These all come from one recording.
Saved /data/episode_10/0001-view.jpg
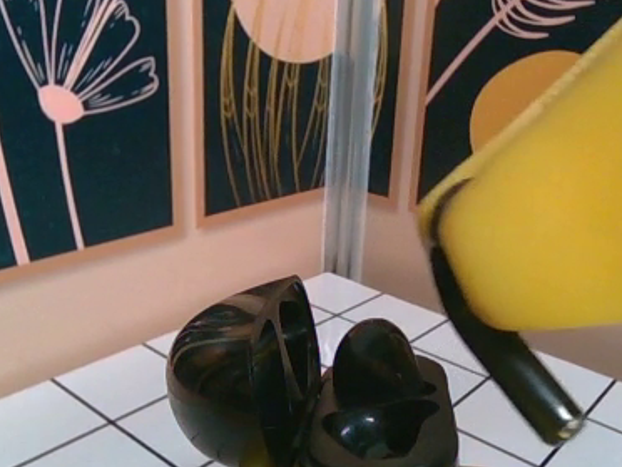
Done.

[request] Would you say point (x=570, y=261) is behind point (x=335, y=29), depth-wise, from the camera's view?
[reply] no
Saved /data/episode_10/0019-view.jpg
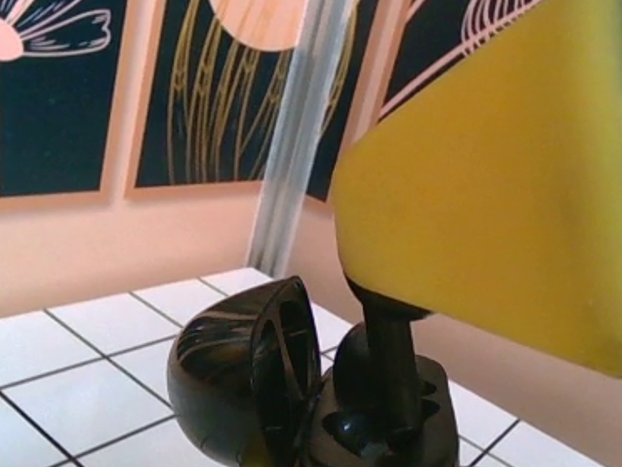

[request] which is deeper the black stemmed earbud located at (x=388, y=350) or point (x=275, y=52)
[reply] point (x=275, y=52)
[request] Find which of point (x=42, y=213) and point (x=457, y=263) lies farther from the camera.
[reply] point (x=42, y=213)
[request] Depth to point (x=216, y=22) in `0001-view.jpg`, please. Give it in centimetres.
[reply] 69.6
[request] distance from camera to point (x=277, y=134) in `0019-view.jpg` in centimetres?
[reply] 86.4
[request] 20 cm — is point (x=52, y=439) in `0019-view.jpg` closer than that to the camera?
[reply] no
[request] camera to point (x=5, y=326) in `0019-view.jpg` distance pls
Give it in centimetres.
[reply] 61.0
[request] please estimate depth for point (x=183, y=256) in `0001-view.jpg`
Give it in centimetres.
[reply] 73.4
